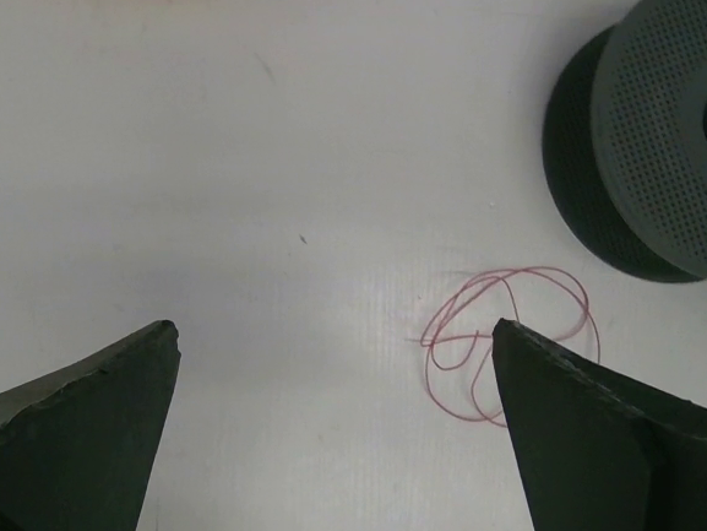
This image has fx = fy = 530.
A straight line from the surface at (455, 525) to the surface at (65, 341) would be 11in long.
A straight line from the surface at (550, 174) to the surface at (587, 242) would be 2in long.
A straight line from the surface at (129, 12) to the surface at (455, 416) would be 14in long.
From where the picture was taken, the surface at (587, 242) is about 15in away.
From the look of it, the surface at (455, 416) is 15in from the camera.
The depth at the surface at (455, 511) is 14in.
